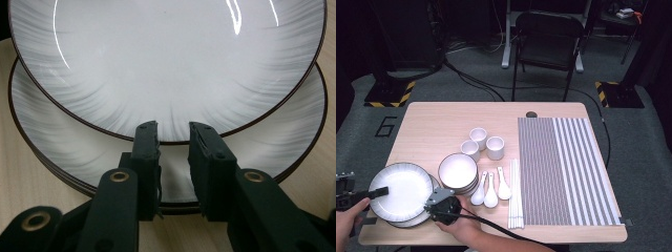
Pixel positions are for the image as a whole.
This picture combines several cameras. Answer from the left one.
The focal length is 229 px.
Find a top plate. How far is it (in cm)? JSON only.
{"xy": [167, 52], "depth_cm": 15.8}
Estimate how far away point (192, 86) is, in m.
0.14
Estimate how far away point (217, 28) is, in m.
0.16
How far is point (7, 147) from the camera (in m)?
0.15
